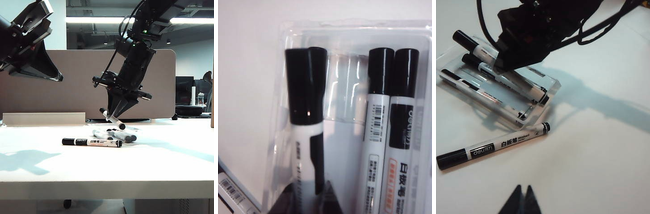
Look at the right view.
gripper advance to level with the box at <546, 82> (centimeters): 24.4
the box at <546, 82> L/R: right
